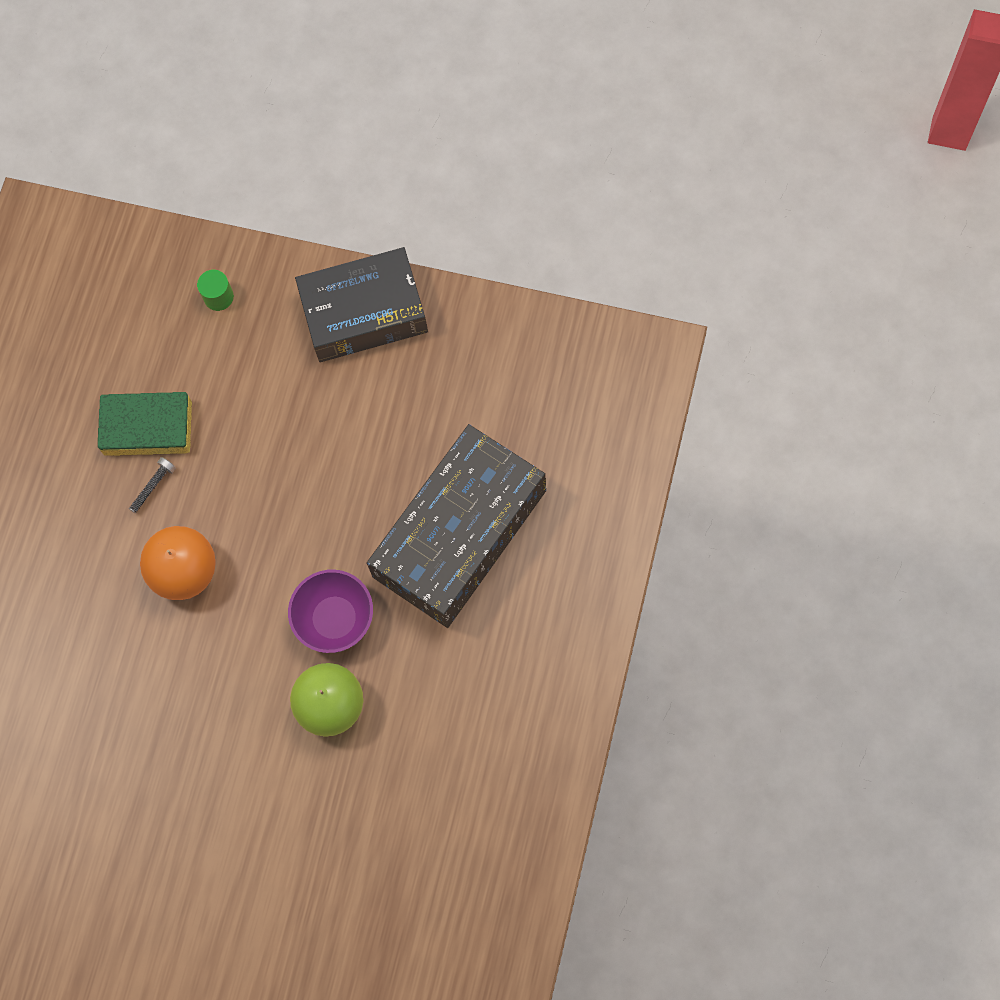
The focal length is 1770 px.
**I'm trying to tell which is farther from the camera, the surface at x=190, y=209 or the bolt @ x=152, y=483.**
the surface at x=190, y=209

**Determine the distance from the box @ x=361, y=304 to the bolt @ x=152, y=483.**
approx. 0.28 m

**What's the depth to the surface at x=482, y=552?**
approx. 1.73 m

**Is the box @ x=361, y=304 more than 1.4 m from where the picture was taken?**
yes

